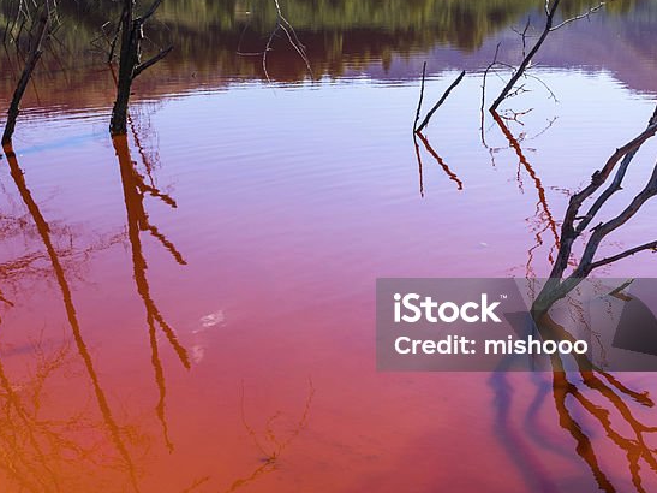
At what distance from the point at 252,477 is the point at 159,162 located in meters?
7.59

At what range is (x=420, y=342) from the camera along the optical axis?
642 centimetres

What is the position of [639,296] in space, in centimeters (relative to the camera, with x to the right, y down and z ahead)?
(243, 38, 725)

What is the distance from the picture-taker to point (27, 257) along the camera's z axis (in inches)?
318

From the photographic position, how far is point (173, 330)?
21.3ft

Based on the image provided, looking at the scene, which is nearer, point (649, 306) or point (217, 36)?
point (649, 306)

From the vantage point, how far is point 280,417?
5.28 meters

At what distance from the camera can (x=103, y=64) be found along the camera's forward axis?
20722 millimetres

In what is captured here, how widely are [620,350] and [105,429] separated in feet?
11.6

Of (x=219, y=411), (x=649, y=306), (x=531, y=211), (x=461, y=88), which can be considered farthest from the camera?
(x=461, y=88)

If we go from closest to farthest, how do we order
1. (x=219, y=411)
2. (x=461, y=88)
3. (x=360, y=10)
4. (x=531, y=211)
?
(x=219, y=411) → (x=531, y=211) → (x=461, y=88) → (x=360, y=10)

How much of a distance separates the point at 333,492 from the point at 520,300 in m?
3.11

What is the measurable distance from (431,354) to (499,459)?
1387 millimetres

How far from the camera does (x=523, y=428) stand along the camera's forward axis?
5.26m

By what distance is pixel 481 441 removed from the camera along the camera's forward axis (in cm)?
510

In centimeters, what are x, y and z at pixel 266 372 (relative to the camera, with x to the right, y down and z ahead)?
(-41, 81, 583)

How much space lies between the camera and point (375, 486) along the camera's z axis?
15.2 ft

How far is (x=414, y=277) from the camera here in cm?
753

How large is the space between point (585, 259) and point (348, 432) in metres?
2.19

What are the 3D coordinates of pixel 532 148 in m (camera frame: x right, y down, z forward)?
(2.86, -1.39, 12.76)

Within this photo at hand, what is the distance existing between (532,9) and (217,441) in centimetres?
3180

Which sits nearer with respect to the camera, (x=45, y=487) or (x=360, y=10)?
(x=45, y=487)

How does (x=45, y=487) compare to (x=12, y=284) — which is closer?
(x=45, y=487)
